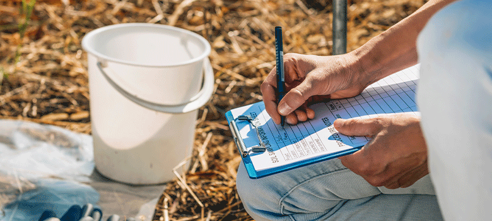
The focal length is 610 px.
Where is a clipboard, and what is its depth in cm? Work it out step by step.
Location: (322, 123)
Edges: (239, 151), (415, 91)
Size in the image = sqrt((415 - 239)^2 + (151 - 91)^2) = 186 px
Actual size: about 26.3 cm
Depth = focal length * actual size / size in the image = 610 * 26.3 / 186 = 86.3 cm
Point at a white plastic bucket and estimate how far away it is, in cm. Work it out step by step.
Location: (145, 98)
Edges: (135, 184), (154, 24)
Size in the image = sqrt((154 - 135)^2 + (184 - 24)^2) = 161 px
Actual size: about 30.4 cm
Depth = focal length * actual size / size in the image = 610 * 30.4 / 161 = 115.2 cm
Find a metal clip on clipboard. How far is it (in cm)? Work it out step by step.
Location: (240, 139)
Edges: (235, 119), (255, 152)
Size in the image = sqrt((255 - 235)^2 + (152 - 119)^2) = 39 px
Actual size: about 5.2 cm
Depth = focal length * actual size / size in the image = 610 * 5.2 / 39 = 81.3 cm
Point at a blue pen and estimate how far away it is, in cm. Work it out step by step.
Location: (280, 66)
Edges: (277, 26), (282, 125)
Size in the image = sqrt((282 - 277)^2 + (125 - 26)^2) = 99 px
Actual size: about 13.9 cm
Depth = focal length * actual size / size in the image = 610 * 13.9 / 99 = 85.6 cm
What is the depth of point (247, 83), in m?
1.55
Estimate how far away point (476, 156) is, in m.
0.58
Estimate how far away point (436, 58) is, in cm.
60.3
